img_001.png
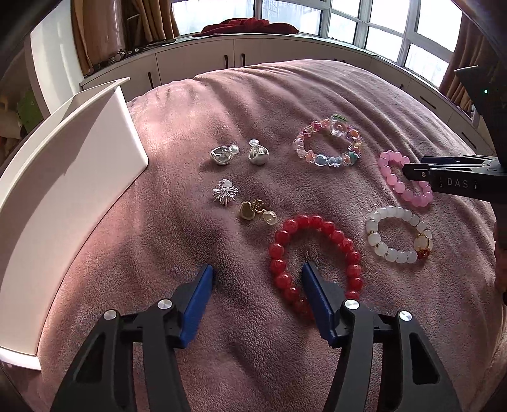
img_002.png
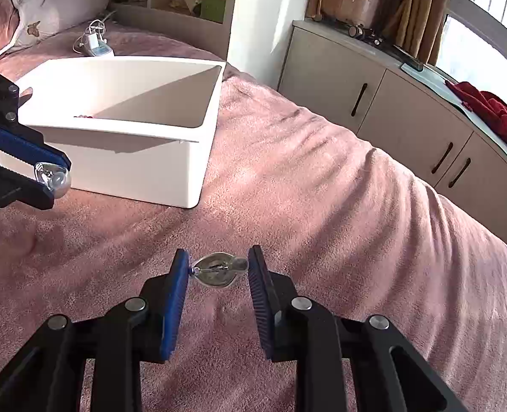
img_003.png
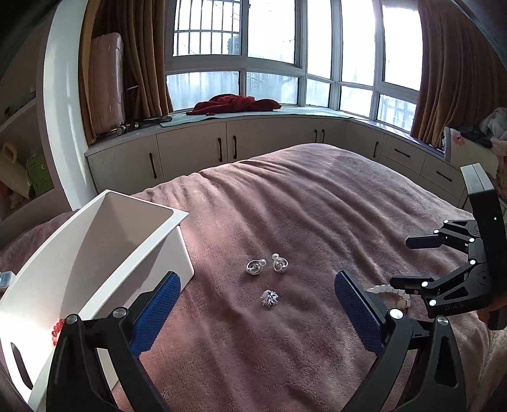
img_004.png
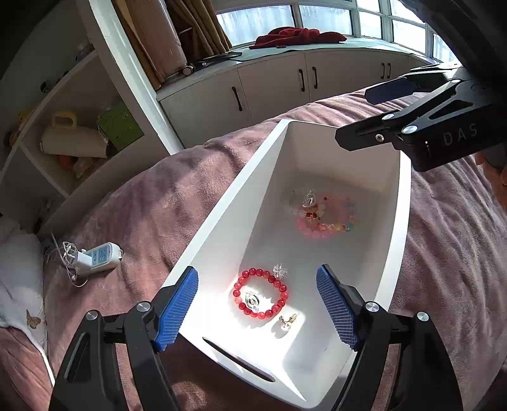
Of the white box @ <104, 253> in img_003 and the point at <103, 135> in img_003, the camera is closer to the white box @ <104, 253> in img_003.
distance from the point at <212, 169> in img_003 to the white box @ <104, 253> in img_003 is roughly 34.7cm
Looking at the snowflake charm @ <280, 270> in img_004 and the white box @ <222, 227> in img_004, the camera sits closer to the white box.
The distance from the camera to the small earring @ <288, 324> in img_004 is 20.6cm.
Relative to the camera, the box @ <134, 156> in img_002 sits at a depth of 20.5cm.
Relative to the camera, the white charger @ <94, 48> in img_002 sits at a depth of 48.9cm.
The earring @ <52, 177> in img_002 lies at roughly 10.0cm from the camera.
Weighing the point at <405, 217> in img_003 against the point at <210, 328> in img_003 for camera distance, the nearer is the point at <210, 328> in img_003.
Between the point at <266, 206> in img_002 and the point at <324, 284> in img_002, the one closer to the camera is the point at <324, 284> in img_002.
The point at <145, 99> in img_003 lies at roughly 85.8cm from the camera.
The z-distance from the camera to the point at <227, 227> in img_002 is 25.0cm.
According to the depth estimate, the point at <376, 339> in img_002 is 6.5cm from the camera.
